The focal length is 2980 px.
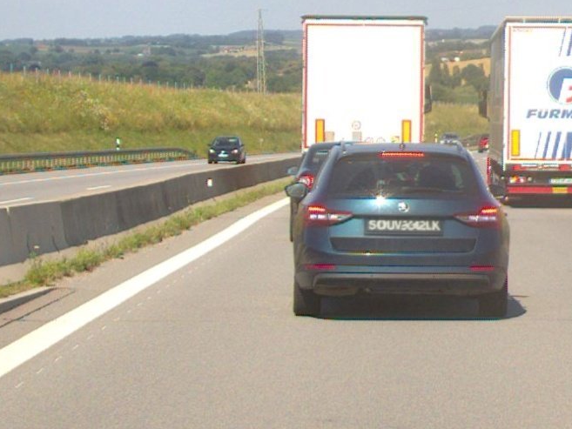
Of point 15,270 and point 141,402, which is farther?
point 15,270

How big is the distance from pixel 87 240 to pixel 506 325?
10.9 meters

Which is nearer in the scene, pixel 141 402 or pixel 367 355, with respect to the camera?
pixel 141 402

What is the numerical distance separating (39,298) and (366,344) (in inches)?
208

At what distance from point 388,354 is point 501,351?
101cm

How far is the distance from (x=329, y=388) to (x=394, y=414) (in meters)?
1.68

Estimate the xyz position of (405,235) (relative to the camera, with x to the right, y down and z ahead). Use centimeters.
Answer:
(90, 16, 2246)

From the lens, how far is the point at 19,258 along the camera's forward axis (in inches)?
1110

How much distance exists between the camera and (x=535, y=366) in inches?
767

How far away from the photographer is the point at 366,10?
2404 inches

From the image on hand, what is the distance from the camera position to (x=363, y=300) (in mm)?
23029

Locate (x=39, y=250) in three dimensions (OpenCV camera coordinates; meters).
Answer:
(-2.46, 0.35, 29.96)

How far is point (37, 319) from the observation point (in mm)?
23802

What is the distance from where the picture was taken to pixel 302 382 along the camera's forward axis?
1820cm

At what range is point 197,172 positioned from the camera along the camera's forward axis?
5035cm

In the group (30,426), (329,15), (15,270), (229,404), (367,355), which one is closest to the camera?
(30,426)

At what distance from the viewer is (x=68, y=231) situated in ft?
106

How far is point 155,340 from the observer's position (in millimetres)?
21854

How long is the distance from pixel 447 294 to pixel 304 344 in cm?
190

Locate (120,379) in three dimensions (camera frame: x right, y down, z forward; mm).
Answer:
(-1003, 1000, 18229)

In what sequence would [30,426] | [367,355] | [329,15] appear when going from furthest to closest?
1. [329,15]
2. [367,355]
3. [30,426]

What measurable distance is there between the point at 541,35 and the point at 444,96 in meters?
2.39

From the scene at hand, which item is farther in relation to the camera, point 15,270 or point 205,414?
point 15,270
